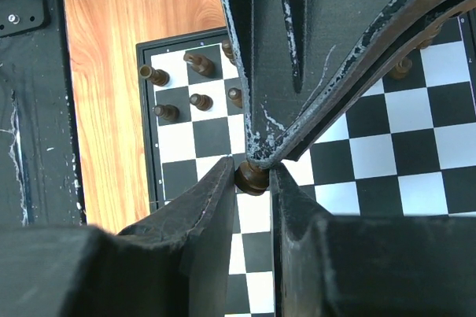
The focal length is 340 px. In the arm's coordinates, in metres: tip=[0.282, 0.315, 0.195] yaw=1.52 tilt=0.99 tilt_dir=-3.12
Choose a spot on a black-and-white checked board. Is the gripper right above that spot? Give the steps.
Black-and-white checked board: at (402, 159)
Where the gripper would land: (284, 164)
Error right in the picture ≈ 0.104 m
Error up in the picture ≈ 0.003 m
Picture right, in the arm's axes = (cos(yaw), sin(yaw)) = (cos(1.52), sin(1.52)) = (0.051, 0.999)
Picture up, in the arm's axes = (-sin(yaw), cos(yaw)) = (-0.999, 0.051)
Move = error right × picture right + error up × picture up = 0.104 × (0.051, 0.999) + 0.003 × (-0.999, 0.051) = (0.002, 0.104) m
New position = tip + move = (0.282, 0.315) + (0.002, 0.104) = (0.284, 0.419) m
Length of the move = √(0.002² + 0.104²) = 0.104 m
Lined up (within 0.02 m)? 0.104 ≥ 0.02, so no
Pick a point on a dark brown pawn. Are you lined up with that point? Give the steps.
Dark brown pawn: at (201, 64)
Where the gripper would land: (284, 164)
Error right in the picture ≈ -0.069 m
Error up in the picture ≈ 0.088 m
Picture right, in the arm's axes = (cos(yaw), sin(yaw)) = (cos(1.52), sin(1.52)) = (0.051, 0.999)
Picture up, in the arm's axes = (-sin(yaw), cos(yaw)) = (-0.999, 0.051)
Move = error right × picture right + error up × picture up = -0.069 × (0.051, 0.999) + 0.088 × (-0.999, 0.051) = (-0.091, -0.064) m
New position = tip + move = (0.282, 0.315) + (-0.091, -0.064) = (0.191, 0.251) m
Length of the move = √((-0.091)² + (-0.064)²) = 0.111 m
Lined up (within 0.02 m)? 0.111 ≥ 0.02, so no
